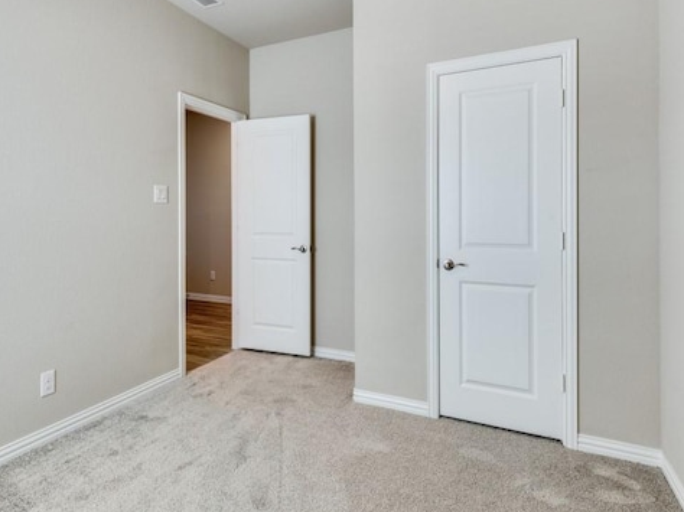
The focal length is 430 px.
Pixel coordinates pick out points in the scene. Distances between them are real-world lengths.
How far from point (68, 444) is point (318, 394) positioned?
4.87 ft

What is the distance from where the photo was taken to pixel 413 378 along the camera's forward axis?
2768 millimetres

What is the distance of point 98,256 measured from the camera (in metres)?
2.54

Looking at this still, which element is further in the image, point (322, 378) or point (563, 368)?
point (322, 378)

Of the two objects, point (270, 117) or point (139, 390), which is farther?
point (270, 117)

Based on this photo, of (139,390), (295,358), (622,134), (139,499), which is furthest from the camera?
(295,358)

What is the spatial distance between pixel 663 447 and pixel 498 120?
69.9 inches

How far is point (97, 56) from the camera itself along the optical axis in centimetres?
241

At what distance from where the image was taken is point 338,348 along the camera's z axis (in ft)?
12.5

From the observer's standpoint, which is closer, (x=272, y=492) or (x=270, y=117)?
(x=272, y=492)

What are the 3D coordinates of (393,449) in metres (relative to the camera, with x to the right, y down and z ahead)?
(0.25, 0.98, 2.35)

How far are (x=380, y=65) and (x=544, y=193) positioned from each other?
1.23m

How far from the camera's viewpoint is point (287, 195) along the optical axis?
3.71 m

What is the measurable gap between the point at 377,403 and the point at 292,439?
0.66 metres

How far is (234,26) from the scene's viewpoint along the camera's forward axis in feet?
11.0

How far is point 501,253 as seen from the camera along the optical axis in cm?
250

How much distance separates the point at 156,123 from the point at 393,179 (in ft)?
5.54

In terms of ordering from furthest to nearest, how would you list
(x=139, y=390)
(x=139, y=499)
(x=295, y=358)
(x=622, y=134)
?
(x=295, y=358), (x=139, y=390), (x=622, y=134), (x=139, y=499)

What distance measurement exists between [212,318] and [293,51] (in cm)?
312

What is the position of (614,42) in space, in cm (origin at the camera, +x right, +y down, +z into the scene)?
(134, -106, 218)

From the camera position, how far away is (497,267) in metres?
2.51

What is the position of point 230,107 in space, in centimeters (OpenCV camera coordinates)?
(-99, -131, 364)

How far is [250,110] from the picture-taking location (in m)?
3.94
